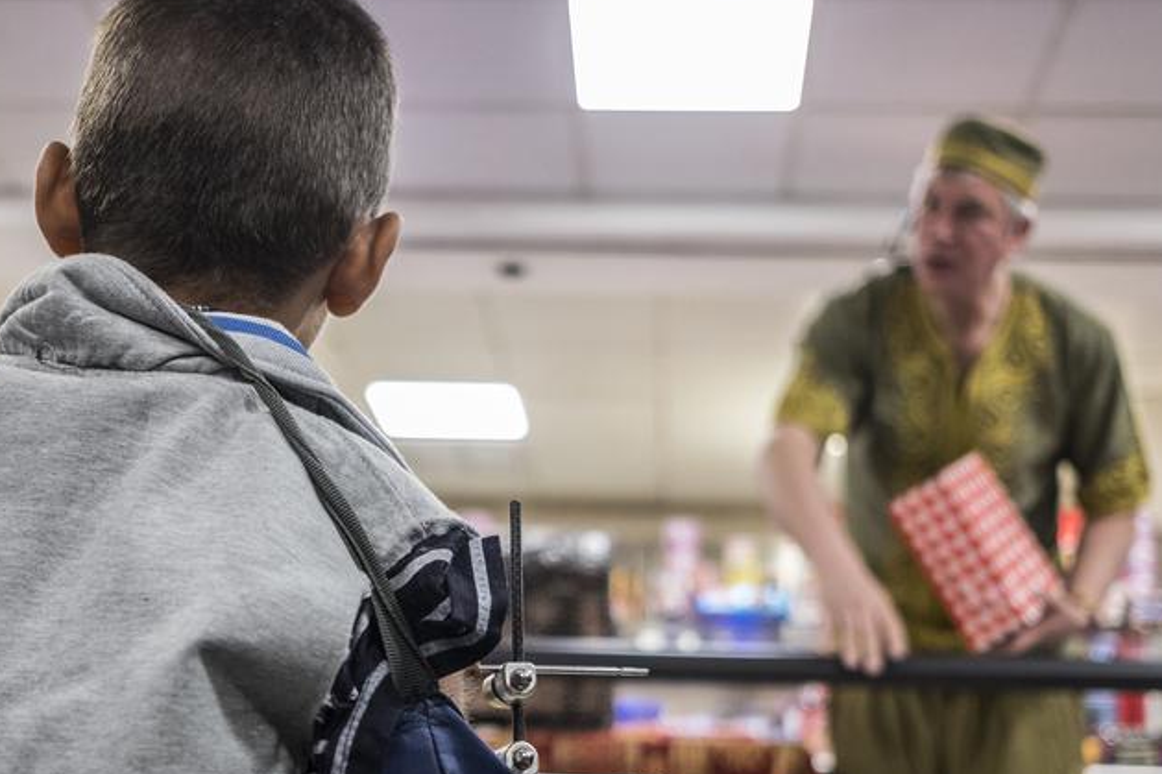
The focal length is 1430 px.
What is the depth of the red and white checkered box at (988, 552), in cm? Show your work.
Edge pixels: (938, 471), (1031, 629)
Real size: about 21.4 cm
Apparent size = sqrt((1031 - 938)^2 + (629 - 471)^2) = 183 px
Distance = focal length * real size / apparent size = 1430 * 21.4 / 183 = 167.2 cm
